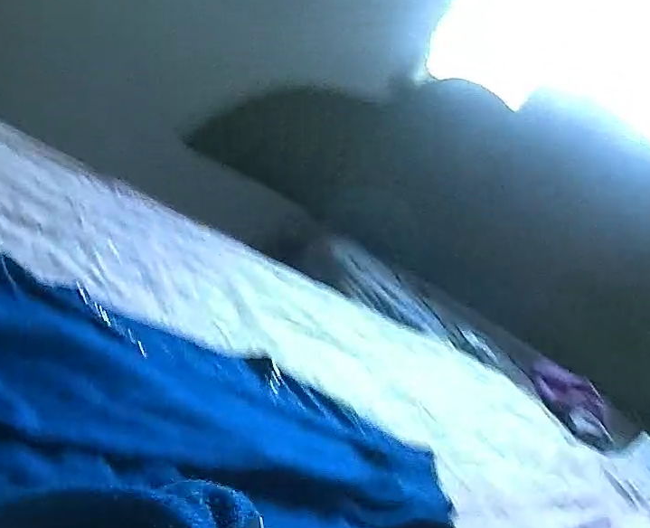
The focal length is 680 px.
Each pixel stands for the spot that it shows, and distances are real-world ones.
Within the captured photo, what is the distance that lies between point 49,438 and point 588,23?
1.975 metres

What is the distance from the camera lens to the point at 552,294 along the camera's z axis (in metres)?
2.036

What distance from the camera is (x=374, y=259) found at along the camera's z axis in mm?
1653

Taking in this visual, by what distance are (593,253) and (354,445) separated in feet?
5.563

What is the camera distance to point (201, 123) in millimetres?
1683

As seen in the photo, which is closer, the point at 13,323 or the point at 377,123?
the point at 13,323

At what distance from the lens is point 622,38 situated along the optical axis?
1883 mm

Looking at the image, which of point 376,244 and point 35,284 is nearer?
point 35,284

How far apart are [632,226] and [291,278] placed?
1.495 metres

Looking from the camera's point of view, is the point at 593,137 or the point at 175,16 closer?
the point at 175,16

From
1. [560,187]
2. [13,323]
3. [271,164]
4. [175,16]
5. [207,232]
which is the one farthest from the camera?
[560,187]

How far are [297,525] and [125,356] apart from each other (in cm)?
16.0

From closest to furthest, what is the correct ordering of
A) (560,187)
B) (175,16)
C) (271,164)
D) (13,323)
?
(13,323) → (175,16) → (271,164) → (560,187)

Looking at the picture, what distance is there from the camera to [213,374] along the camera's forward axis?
0.519m

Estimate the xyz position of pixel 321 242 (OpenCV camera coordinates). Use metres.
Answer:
(-0.008, -0.051, 1.617)

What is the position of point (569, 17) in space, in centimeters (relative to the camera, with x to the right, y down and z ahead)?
(73.6, -74.6, 182.8)

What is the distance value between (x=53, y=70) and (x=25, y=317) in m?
1.369

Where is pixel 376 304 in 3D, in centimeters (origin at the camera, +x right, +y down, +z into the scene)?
(10.1, 7.7, 132.5)

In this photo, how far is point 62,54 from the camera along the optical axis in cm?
155.2

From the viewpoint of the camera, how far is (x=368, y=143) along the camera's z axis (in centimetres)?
177.8

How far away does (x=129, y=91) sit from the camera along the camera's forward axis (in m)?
1.619

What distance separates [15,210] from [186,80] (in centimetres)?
112.4

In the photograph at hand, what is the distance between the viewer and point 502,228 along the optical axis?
1.931 meters
